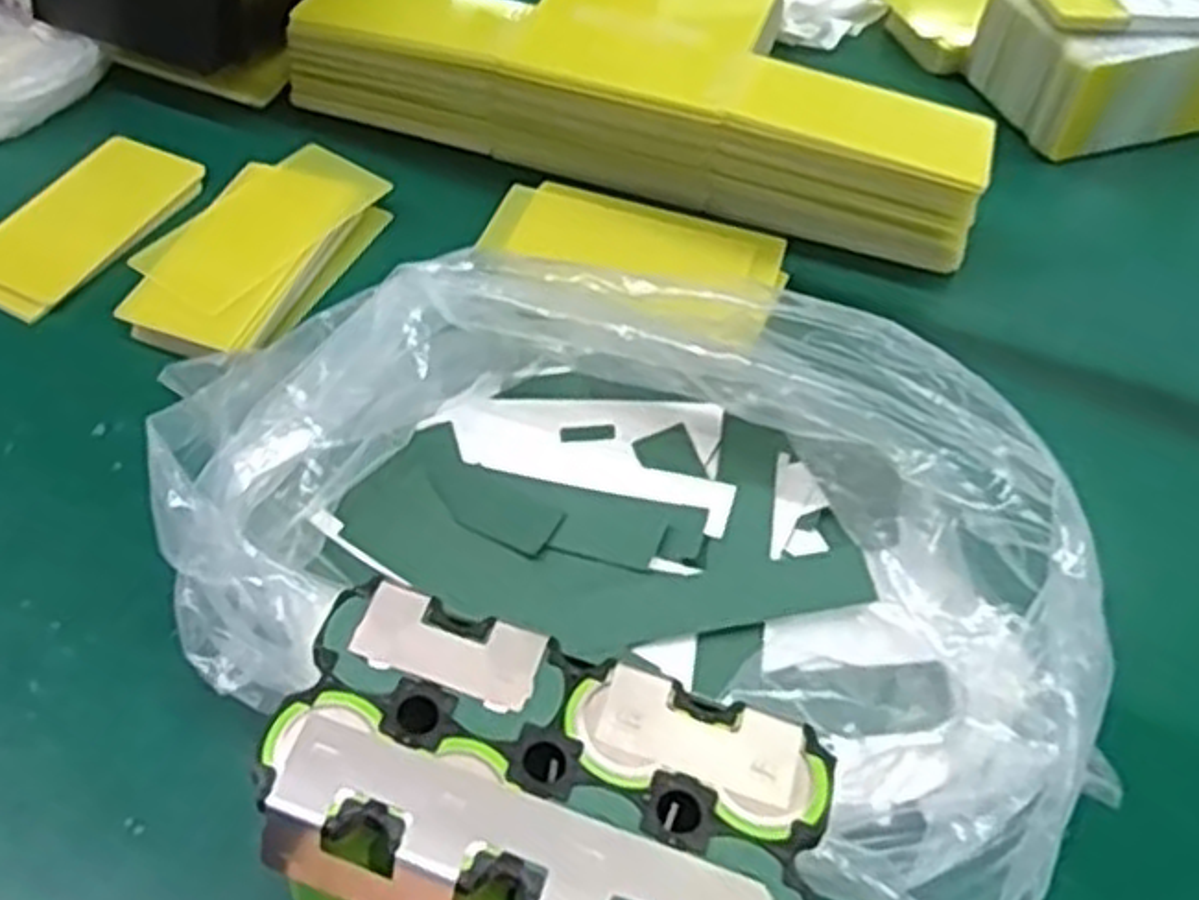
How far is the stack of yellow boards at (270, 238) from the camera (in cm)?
62.4
